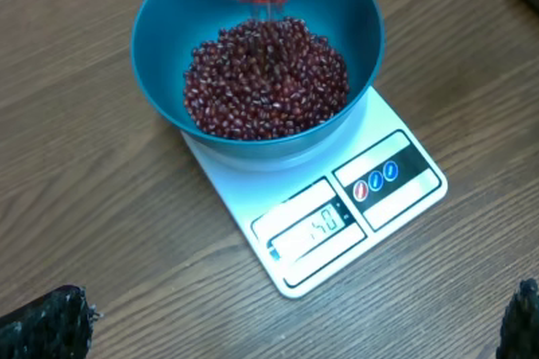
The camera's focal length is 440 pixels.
The approach depth from the fingertips to the white scale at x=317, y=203 is about 20.7 cm.
The approach depth from the fingertips to the blue bowl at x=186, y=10 is about 27.7 cm.
The lateral offset of the blue bowl from the gripper fingertips is 8.9 cm to the left.
The side of the gripper that the white scale is on is the right.
